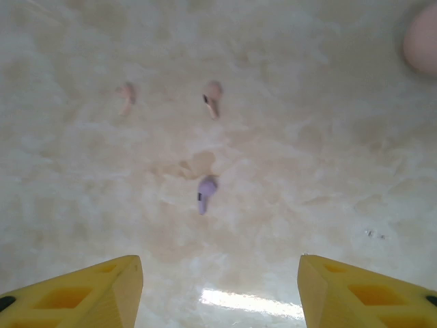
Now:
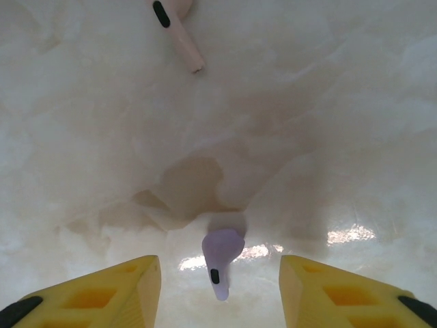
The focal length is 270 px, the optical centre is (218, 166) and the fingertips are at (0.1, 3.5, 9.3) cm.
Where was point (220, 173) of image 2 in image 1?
[214, 159]
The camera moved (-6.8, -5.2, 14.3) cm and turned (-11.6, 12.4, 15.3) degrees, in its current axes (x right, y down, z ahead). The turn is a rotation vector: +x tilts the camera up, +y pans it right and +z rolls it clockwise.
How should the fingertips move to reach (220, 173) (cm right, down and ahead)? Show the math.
Same point in image 1: (214, 159)
Lens distortion: small
Without the rotation = (214, 159) rotated by (11.6, -12.4, -15.3) degrees = (145, 112)
Shift in x = 145 - 220 = -75 px
Pixels from centre = 145 - 218 = -73 px
Depth = (focal length * move right - pixels from centre * move ahead) / shift = (270 * (-6.8) - (-73) * 14.3) / (-75) = (-1836 - (-1043.9)) / (-75) = -792.1 / (-75) = 10.6 cm
Right of the camera = (x - centre x) * depth / focal length = (220 - 218) * 10.6 / 270 = 0.1 cm
Down from the camera = (y - centre y) * depth / focal length = (173 - 166) * 10.6 / 270 = 0.3 cm
From the fingertips = (right, down, depth) - fingertips = (0.1, 0.3, 10.6) - (0.1, 3.5, 9.3) = (0.0, -3.2, 1.3) cm
Between the fingers? no
